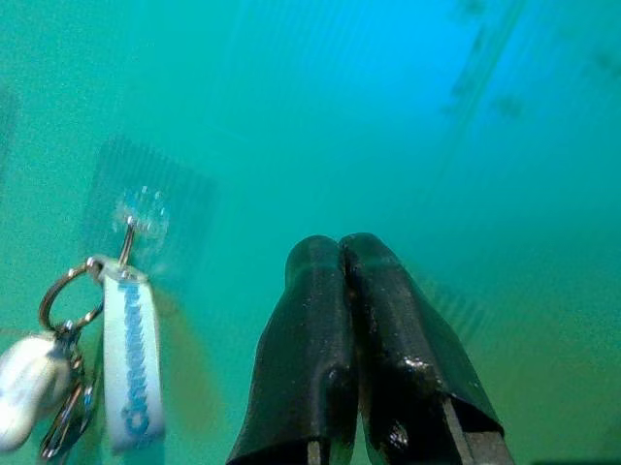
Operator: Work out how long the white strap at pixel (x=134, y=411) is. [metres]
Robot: ~0.053 m.
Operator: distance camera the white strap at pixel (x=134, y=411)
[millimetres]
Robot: ~110 mm.
